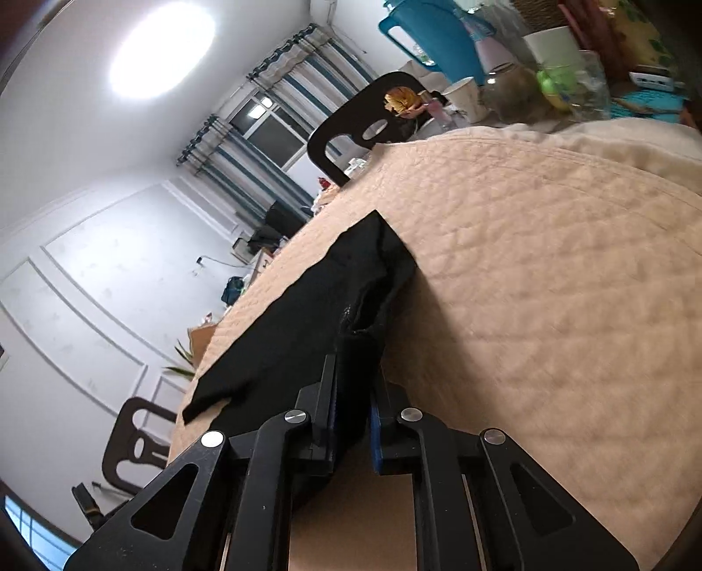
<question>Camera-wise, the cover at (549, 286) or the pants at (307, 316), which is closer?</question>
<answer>The cover.</answer>
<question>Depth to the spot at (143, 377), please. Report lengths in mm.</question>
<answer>1381 millimeters.</answer>
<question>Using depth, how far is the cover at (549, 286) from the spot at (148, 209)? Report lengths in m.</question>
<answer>3.493 meters.</answer>
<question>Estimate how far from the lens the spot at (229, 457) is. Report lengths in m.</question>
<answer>0.063 meters.</answer>
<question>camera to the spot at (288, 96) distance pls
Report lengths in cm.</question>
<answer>329.4 centimeters.</answer>
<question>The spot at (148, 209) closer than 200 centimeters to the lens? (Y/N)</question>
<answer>N.</answer>
